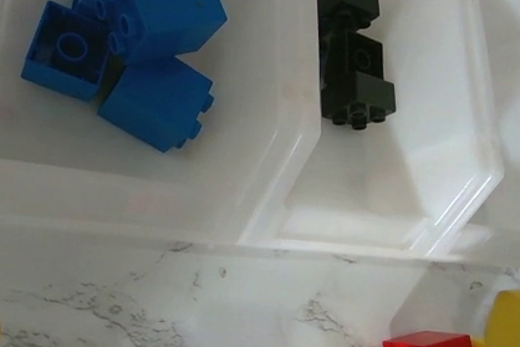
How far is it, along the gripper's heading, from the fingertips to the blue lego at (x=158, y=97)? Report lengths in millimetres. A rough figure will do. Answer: 135 mm
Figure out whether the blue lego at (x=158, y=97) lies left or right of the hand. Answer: Left
